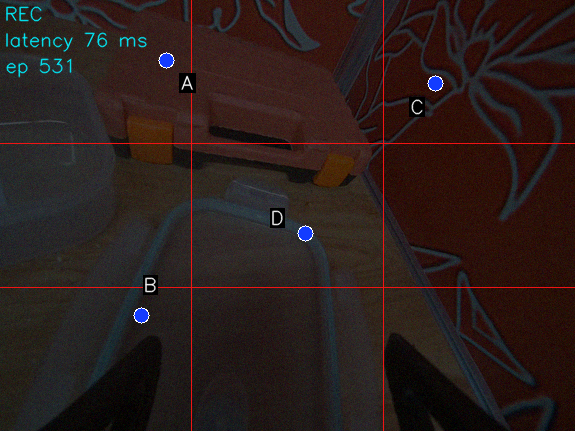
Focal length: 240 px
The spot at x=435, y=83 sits 34 cm from the camera.
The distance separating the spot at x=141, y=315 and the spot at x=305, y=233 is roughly 14 cm.
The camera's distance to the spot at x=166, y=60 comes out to 23 cm.
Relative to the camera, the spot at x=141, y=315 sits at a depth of 15 cm.
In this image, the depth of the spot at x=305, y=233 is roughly 23 cm.
